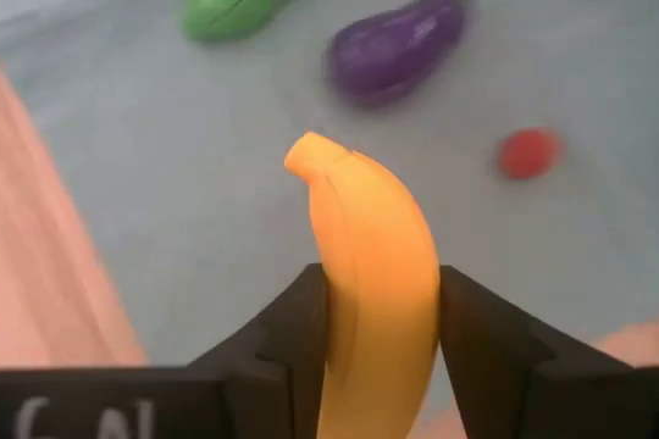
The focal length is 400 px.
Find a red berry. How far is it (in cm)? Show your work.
Location: (530, 153)
Edges: (530, 128), (530, 177)
Span in pixels = 177 - 128 = 49 px
True span ≈ 2.2 cm
Distance from the camera = focal length · true span / span in pixels = 400 · 2.2 / 49 = 18.0 cm
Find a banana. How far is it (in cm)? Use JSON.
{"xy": [372, 235], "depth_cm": 9.8}
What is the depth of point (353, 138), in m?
0.184
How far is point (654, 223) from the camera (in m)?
0.188
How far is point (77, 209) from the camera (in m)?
0.179
